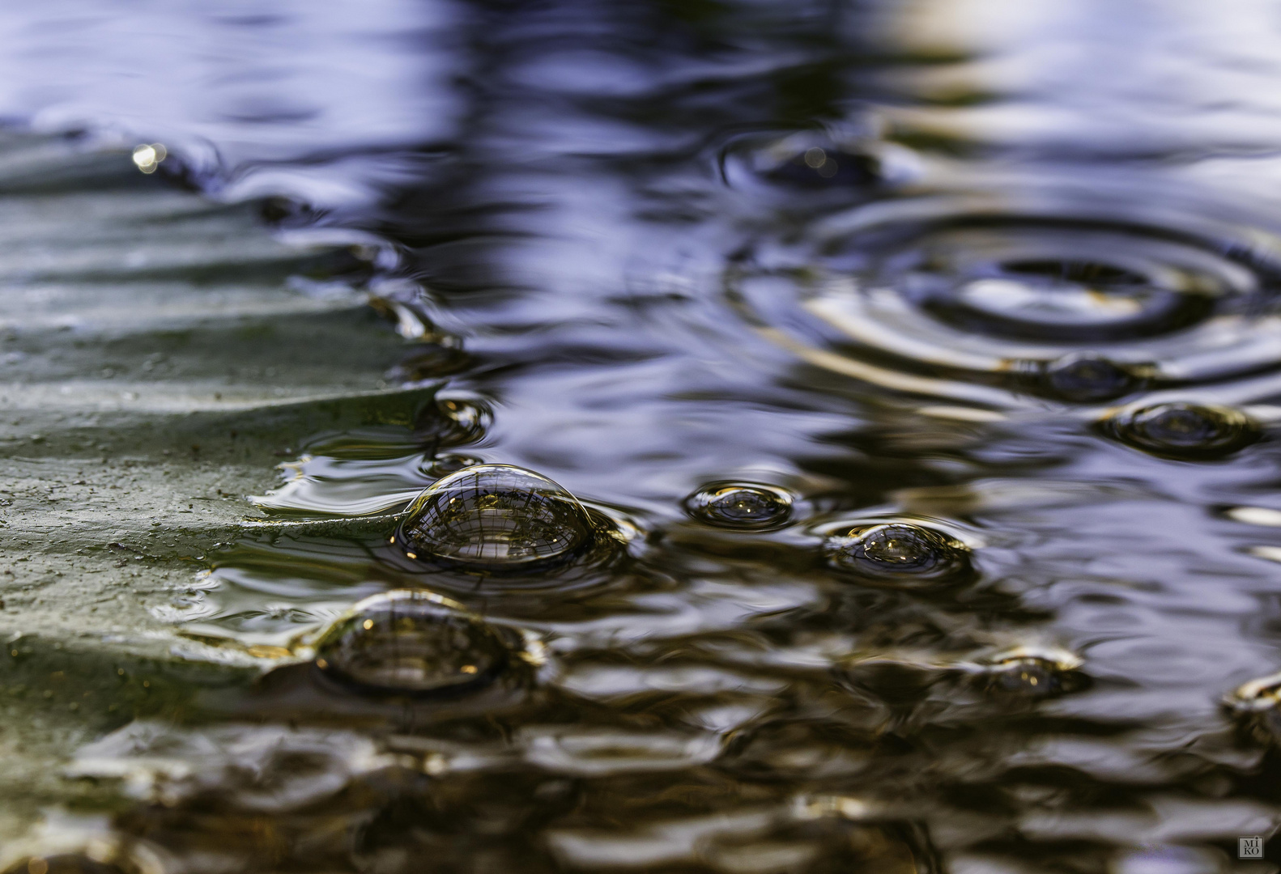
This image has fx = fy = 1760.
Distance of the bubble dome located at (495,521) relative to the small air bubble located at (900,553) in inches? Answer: Measured point to point, the small air bubble located at (900,553) and the bubble dome located at (495,521) are 1.2 inches apart.
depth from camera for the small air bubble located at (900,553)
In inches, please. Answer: The camera sees the small air bubble located at (900,553) at a depth of 5.4 inches.
